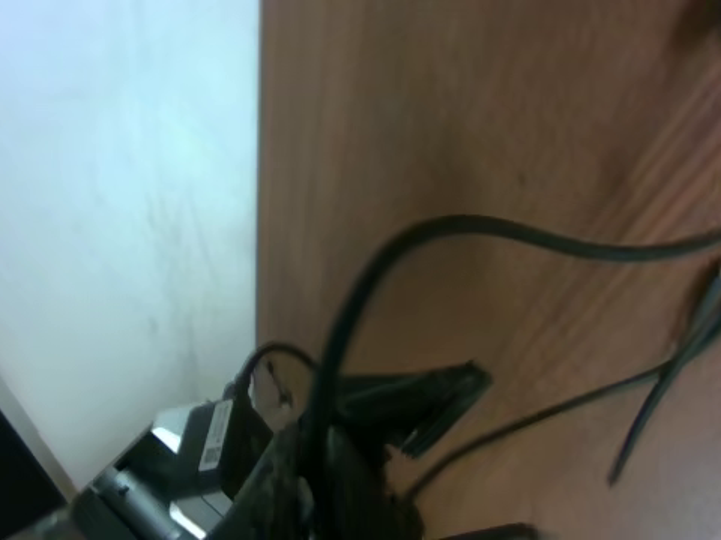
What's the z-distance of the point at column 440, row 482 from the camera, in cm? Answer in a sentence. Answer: The estimated depth of the point at column 440, row 482 from the camera is 57.9 cm.
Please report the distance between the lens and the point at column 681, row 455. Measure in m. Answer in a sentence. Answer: From the viewpoint of this photo, the point at column 681, row 455 is 0.341 m away.
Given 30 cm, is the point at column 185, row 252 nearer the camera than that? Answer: no
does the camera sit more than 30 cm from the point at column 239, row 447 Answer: no
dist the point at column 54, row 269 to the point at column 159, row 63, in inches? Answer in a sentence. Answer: The point at column 54, row 269 and the point at column 159, row 63 are 10.0 in apart.
